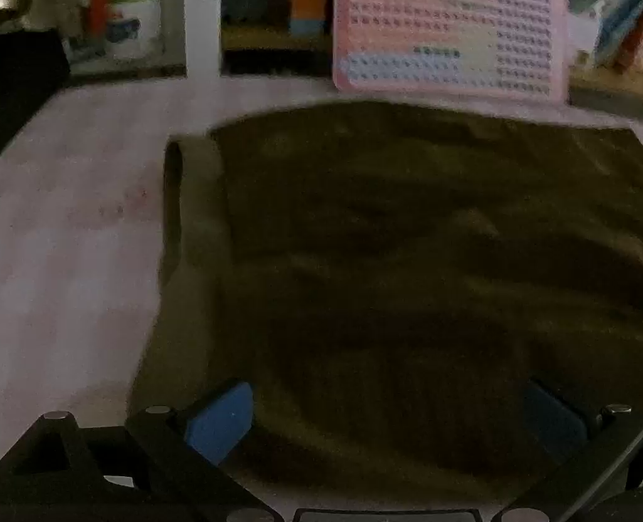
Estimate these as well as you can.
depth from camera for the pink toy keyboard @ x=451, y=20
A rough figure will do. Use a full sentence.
In camera coordinates, the pink toy keyboard @ x=451, y=20 has a depth of 19 inches.
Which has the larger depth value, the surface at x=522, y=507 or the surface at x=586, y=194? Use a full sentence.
For the surface at x=522, y=507 versus the surface at x=586, y=194, the deeper object is the surface at x=586, y=194.
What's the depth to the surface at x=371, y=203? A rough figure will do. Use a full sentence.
The surface at x=371, y=203 lies at roughly 12 inches from the camera.
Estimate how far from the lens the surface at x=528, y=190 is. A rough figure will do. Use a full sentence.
The distance from the camera to the surface at x=528, y=190 is 13 inches.
